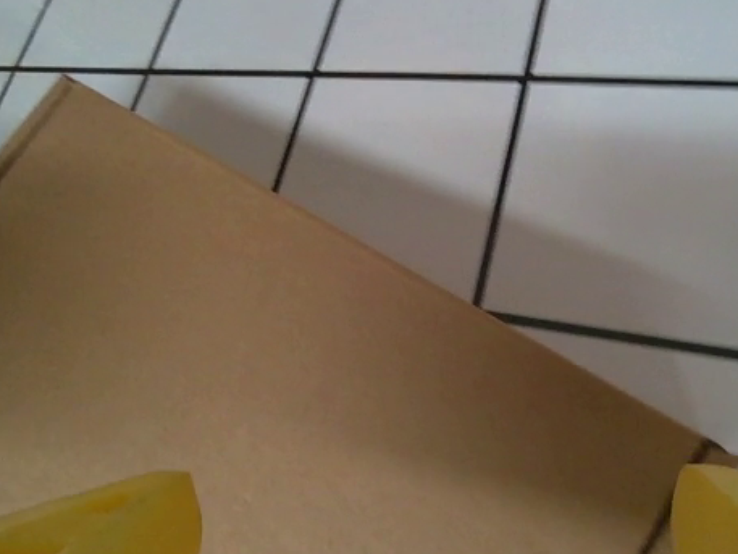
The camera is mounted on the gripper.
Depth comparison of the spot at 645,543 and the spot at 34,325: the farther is the spot at 34,325.
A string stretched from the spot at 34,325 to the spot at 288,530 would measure 12.6 cm.
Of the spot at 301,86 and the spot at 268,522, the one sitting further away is the spot at 301,86.
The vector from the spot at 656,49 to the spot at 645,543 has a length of 18.0 cm.
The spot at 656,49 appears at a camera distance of 23.6 cm.
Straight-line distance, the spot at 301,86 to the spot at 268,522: 19.3 cm.
